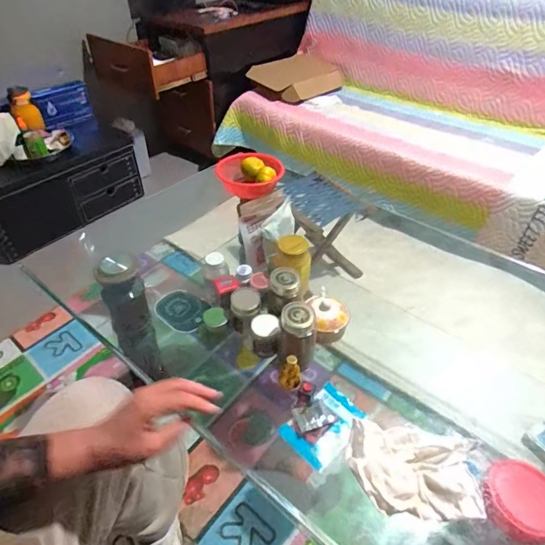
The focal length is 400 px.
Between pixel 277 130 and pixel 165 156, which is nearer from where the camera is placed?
pixel 277 130

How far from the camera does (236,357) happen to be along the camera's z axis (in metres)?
1.153

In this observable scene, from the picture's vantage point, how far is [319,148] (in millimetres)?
1612

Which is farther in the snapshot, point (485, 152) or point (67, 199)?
point (67, 199)

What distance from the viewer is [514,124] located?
1.497m

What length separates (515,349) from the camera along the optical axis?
131.5cm

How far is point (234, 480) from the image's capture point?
0.935m

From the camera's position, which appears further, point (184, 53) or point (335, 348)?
point (184, 53)

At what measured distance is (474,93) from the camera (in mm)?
1543

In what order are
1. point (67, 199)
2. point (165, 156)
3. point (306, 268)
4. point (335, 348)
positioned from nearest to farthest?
point (306, 268) < point (335, 348) < point (67, 199) < point (165, 156)

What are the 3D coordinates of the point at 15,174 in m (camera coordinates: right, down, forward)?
(-0.953, -0.366, 1.457)

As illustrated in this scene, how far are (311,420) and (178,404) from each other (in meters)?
0.358

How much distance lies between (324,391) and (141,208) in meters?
1.184

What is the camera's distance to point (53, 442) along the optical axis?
444mm

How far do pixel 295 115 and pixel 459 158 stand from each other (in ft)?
2.190

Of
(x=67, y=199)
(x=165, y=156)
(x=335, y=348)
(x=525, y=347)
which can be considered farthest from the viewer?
(x=165, y=156)

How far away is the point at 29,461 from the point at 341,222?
3.283 ft

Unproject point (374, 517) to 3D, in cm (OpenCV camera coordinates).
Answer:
(20.8, 50.1, 83.7)

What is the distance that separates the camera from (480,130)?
149.0cm

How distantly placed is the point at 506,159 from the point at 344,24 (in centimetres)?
93.2

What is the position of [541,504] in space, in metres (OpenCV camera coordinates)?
(0.370, 0.318, 0.566)

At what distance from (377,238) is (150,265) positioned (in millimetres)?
878

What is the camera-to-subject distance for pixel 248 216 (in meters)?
1.006
